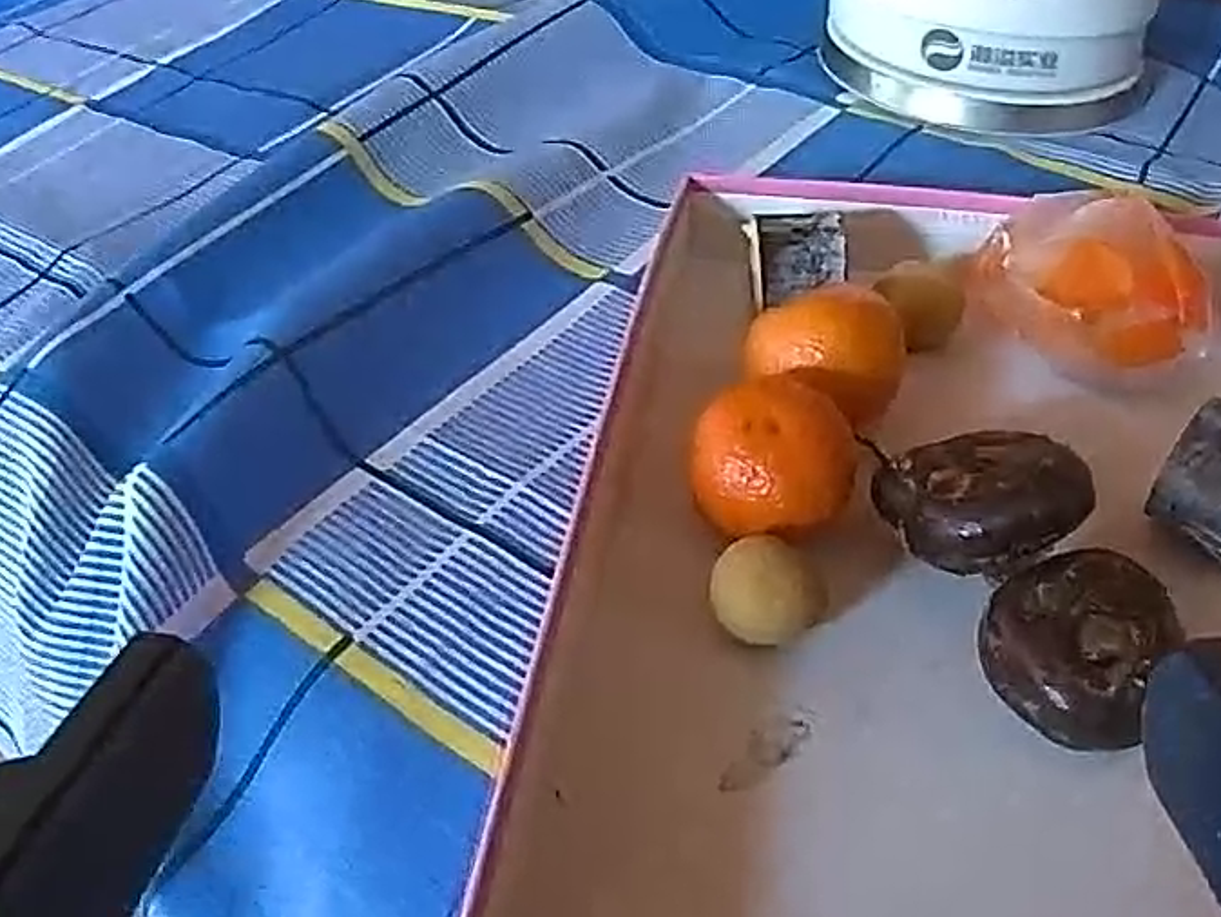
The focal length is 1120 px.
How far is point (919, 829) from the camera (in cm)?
19.8
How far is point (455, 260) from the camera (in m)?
0.345
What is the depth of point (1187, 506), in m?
0.243
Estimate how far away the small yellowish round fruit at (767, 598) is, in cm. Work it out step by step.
True size ≈ 2.4 cm
Opposite edges: (739, 541), (789, 641)
Size in pixels = √((789 − 739)² + (641 − 541)²) = 112 px
Depth = focal length × true size / size in pixels = 1120 × 2.4 / 112 = 24.0 cm
